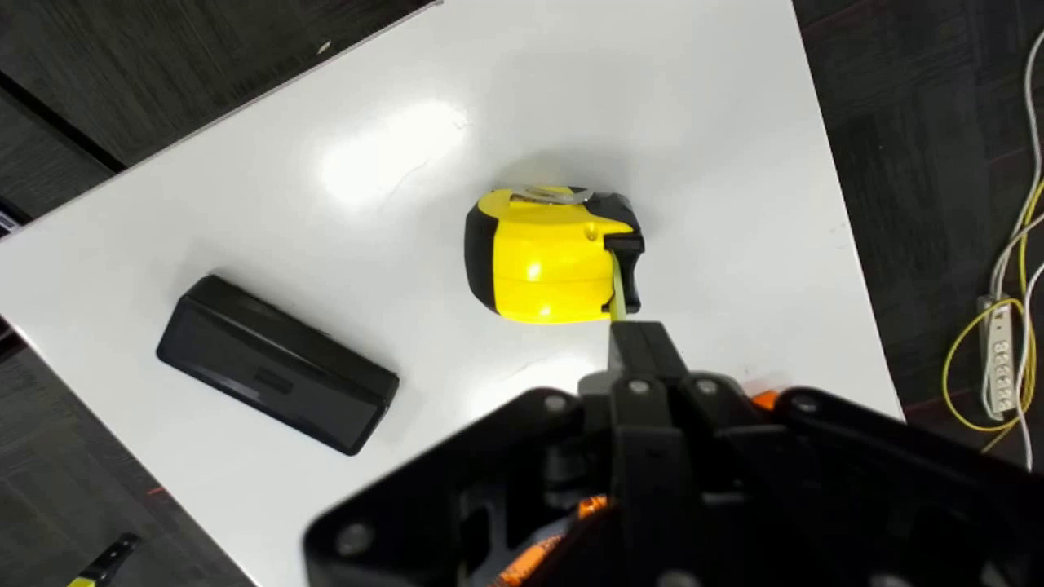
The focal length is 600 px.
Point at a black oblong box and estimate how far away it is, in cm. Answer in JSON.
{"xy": [245, 347], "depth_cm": 31.7}
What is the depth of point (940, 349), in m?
1.49
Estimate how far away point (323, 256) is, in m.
0.32
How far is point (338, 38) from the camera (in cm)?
124.4
